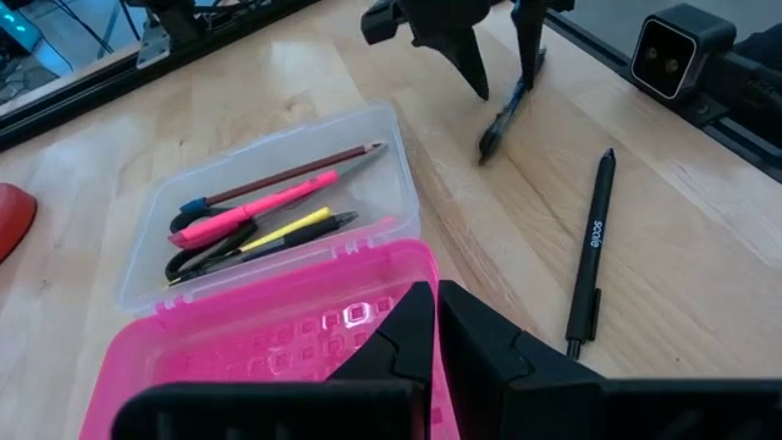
If the right half of the photo were blacked out, could you still see the pink pen seen at <199, 234>?
Yes
Dragging the mouse pointer from the black pen seen at <584, 306> to the pink pen seen at <199, 234> in this image, which way would it move, left or right?
Left
